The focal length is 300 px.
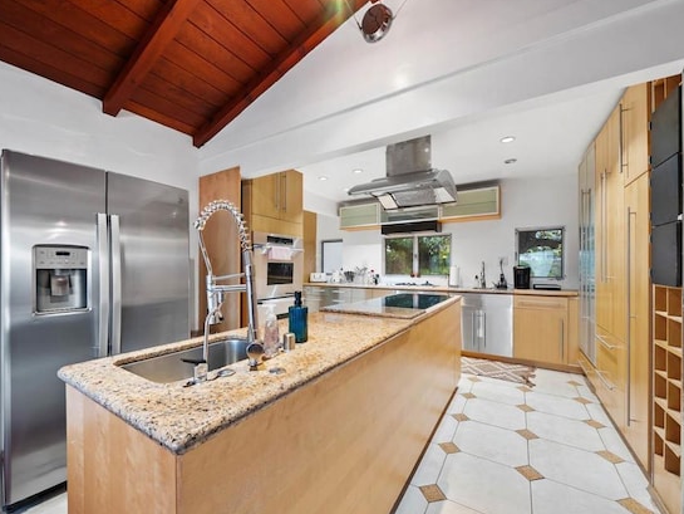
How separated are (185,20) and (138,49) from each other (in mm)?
409

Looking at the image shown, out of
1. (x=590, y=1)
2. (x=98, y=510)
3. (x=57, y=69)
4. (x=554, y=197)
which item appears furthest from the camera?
(x=554, y=197)

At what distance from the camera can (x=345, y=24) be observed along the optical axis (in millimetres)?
2320

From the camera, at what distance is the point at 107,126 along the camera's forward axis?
2488 millimetres

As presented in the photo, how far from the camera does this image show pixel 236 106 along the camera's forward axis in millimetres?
2751

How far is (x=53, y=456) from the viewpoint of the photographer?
163 centimetres

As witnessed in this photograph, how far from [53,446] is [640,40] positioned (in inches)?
139

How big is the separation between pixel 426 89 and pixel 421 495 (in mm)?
2364

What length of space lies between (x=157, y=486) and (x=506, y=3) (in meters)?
2.49

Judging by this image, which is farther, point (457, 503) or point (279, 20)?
point (279, 20)

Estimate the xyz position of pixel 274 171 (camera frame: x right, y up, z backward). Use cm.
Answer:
(-60, 76, -269)

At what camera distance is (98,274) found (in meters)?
1.80

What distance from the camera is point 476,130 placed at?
2.76 m

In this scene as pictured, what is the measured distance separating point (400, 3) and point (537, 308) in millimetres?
3434

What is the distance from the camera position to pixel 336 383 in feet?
3.41

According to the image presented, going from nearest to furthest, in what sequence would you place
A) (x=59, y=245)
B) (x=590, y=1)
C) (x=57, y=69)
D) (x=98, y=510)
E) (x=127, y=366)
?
(x=98, y=510), (x=127, y=366), (x=590, y=1), (x=59, y=245), (x=57, y=69)

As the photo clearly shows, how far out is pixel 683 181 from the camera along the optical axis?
126cm

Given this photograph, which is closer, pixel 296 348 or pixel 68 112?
pixel 296 348

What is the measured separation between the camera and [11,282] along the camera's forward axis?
1532 millimetres

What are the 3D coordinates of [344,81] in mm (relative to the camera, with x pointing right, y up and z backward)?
(23, 1287, -2212)

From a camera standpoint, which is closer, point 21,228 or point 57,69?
point 21,228

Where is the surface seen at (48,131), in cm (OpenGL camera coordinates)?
(-210, 90, -219)

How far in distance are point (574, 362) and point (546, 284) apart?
1.04 metres
